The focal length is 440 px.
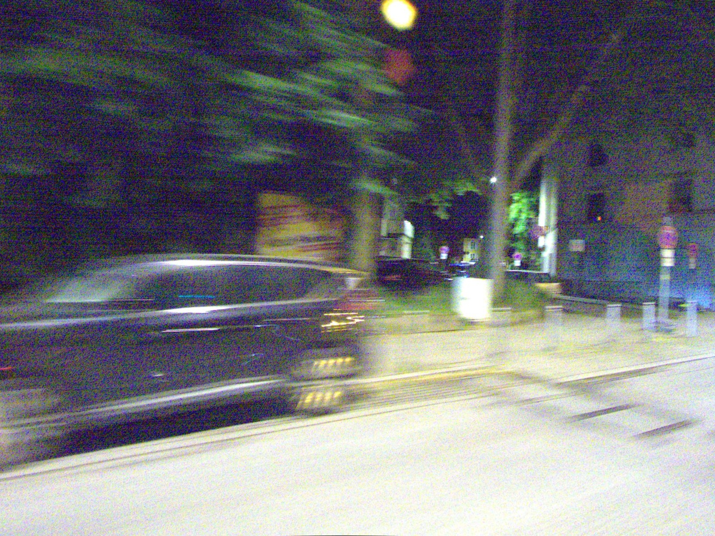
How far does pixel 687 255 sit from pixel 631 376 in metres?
15.8

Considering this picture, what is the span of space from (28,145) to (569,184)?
2705 cm

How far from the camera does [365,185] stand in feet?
25.7

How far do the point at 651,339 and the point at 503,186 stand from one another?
6.54m

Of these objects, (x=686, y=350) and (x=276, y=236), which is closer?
(x=686, y=350)

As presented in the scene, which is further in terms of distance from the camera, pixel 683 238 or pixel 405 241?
pixel 405 241

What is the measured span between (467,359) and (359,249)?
5360 mm

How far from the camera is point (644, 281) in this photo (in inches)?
913

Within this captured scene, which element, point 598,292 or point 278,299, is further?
point 598,292

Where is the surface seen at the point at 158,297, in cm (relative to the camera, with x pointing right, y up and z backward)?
(-238, -34, -520)

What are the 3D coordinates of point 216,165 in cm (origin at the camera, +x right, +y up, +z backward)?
(-284, 198, -880)

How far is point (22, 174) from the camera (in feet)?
21.6

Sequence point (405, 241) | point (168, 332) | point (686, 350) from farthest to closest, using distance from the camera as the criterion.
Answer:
point (405, 241) > point (686, 350) > point (168, 332)

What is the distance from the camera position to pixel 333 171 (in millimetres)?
8716

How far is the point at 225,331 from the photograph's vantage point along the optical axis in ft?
14.1

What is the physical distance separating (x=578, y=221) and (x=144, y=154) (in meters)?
24.9

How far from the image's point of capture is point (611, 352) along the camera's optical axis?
882cm

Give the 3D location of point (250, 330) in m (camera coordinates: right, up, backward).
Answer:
(-1.07, -0.60, -4.37)

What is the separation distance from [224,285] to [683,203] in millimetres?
25185

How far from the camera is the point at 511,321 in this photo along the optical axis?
485 inches

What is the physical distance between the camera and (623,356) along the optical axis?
8376 mm

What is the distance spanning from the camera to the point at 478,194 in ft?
50.3

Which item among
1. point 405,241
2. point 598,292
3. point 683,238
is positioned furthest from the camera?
point 405,241
